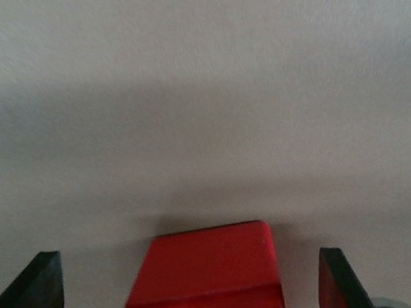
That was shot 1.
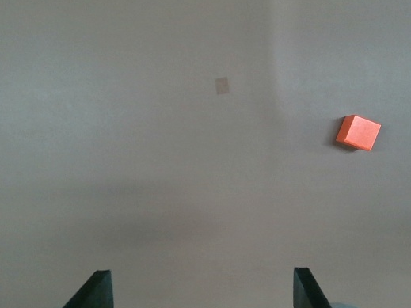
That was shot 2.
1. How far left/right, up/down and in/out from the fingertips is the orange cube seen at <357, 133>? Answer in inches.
9.4 in to the right; 2.9 in up; 14.6 in forward
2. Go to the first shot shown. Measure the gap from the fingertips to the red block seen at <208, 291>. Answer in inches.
Approx. 1.3 in
